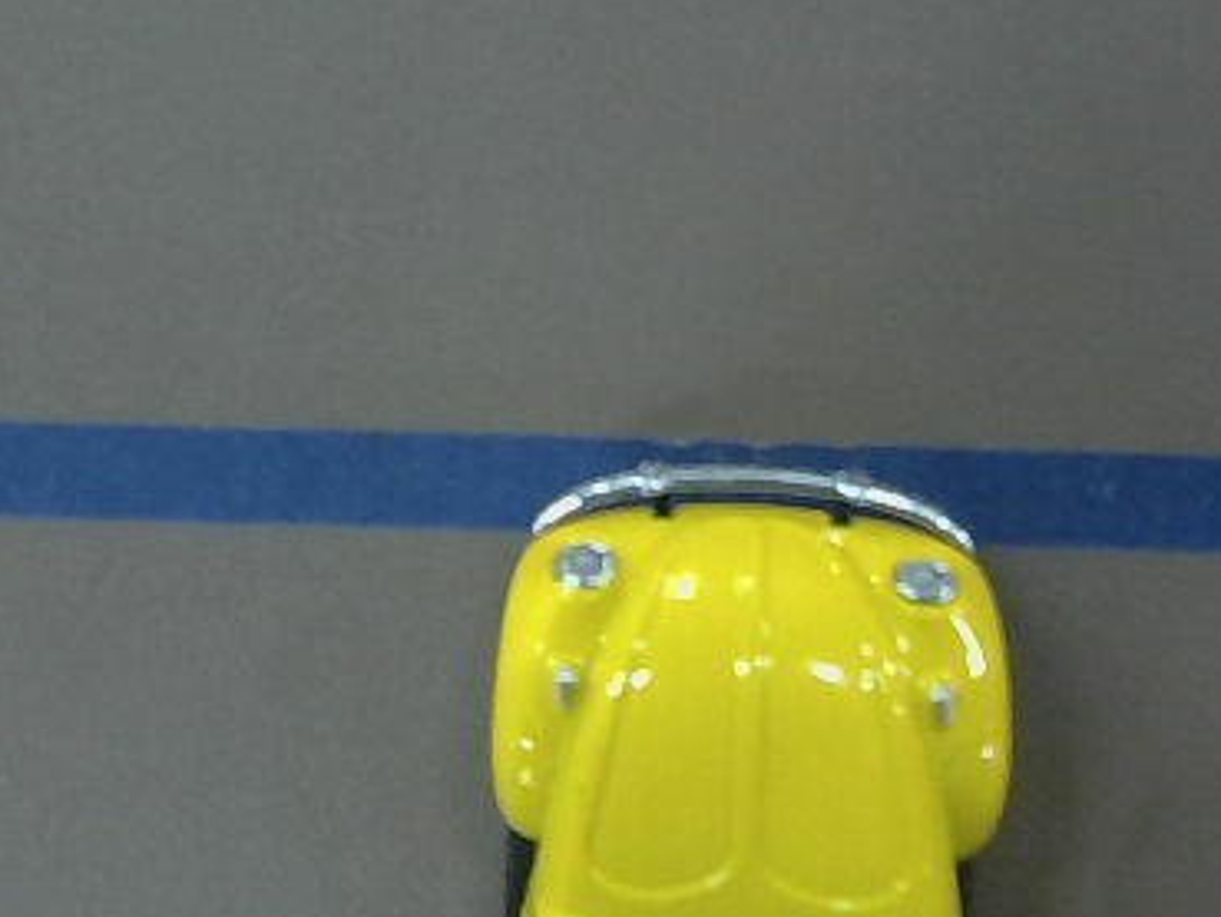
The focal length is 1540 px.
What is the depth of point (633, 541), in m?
0.145
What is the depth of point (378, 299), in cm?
16.2
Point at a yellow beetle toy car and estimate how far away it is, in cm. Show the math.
Position in the image: (762, 786)
Edges: (491, 754), (1014, 754)
Size in the image = 1014 - 491 = 523 px
Real size ~ 4.8 cm
Depth = focal length * real size / size in the image = 1540 * 4.8 / 523 = 14.1 cm
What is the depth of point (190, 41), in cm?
16.2
